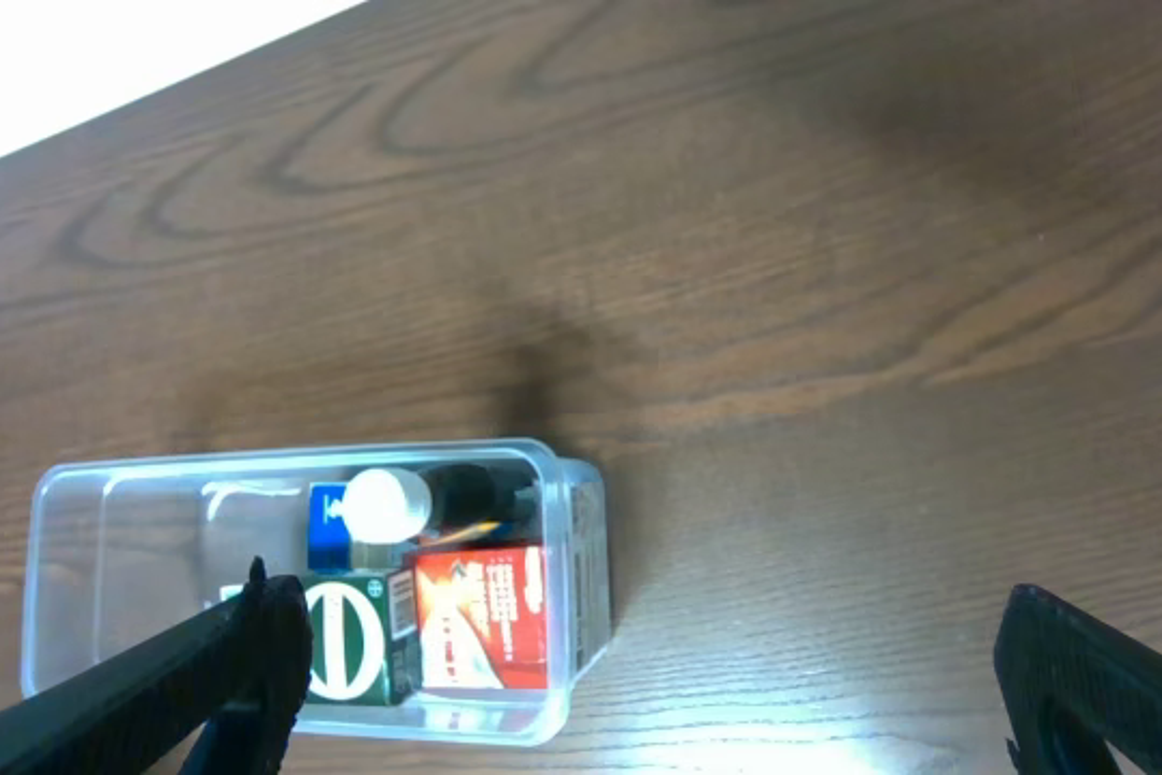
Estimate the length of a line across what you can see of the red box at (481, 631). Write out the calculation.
Real span ≈ 6.6 cm
Opposite edges: (479, 550), (483, 688)
Span in the image = √((483 − 479)² + (688 − 550)²) = 138 px
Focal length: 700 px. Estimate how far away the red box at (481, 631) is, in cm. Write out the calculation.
Depth = focal length × real span / span in the image = 700 × 6.6 / 138 = 33.5 cm
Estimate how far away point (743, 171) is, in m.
0.397
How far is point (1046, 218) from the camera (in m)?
0.352
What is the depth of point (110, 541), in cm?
41.0
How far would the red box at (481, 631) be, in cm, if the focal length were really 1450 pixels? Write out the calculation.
Depth = focal length × real span / span in the image = 1450 × 6.6 / 138 = 69.3 cm
